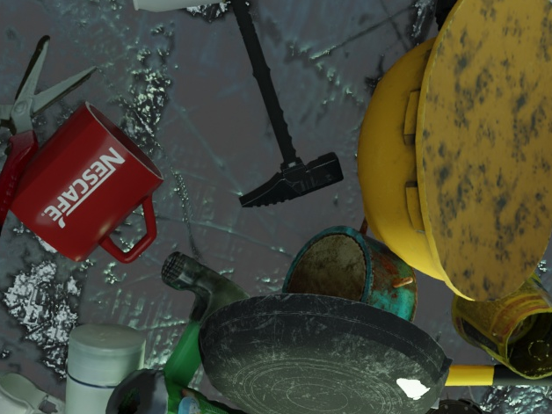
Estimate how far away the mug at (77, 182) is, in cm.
65.9
